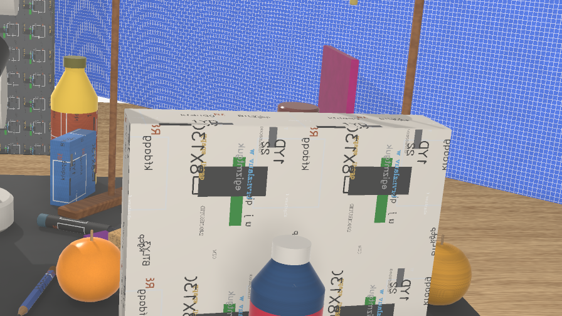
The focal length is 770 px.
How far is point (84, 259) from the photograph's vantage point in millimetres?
702

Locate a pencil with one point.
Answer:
(37, 291)

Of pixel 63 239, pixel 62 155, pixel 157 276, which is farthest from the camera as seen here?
pixel 62 155

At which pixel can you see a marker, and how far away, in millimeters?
(71,224), 892 millimeters

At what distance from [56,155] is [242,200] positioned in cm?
42.8

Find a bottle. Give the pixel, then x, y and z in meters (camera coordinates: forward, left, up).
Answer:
(288,281), at (0.576, -0.005, -0.093)

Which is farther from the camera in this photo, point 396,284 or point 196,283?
point 396,284

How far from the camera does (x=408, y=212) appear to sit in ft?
2.189

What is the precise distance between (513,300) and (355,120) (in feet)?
7.054

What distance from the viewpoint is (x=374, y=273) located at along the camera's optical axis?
0.674 metres

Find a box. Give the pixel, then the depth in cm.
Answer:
(72, 167), 97.5 cm

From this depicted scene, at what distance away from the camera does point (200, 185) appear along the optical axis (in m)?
0.609

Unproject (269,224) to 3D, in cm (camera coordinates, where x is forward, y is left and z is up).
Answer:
(63.5, 1.0, -5.5)

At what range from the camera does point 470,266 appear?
773 mm

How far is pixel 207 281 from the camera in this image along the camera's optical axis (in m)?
0.633

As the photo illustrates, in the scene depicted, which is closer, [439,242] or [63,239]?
[439,242]

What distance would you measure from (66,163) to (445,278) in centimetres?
49.4

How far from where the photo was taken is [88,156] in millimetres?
1017

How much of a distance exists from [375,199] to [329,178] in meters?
0.047

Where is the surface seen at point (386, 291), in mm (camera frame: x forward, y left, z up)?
(683, -93, -118)

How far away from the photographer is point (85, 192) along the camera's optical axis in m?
1.022
